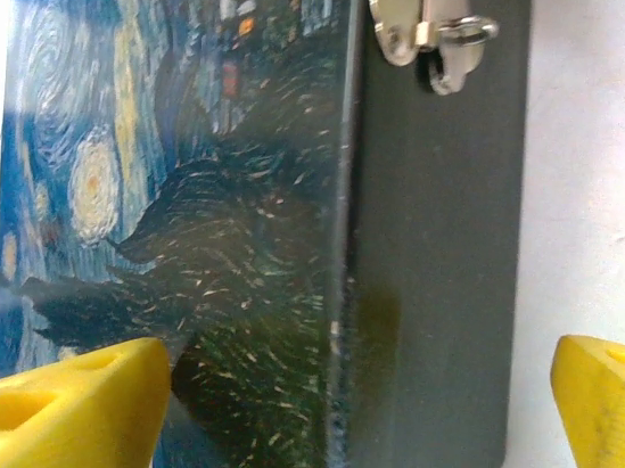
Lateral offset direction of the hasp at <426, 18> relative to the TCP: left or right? Right
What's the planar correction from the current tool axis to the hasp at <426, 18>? 1.2 cm right, then 6.5 cm up
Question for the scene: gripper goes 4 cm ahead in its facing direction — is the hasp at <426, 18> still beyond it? No
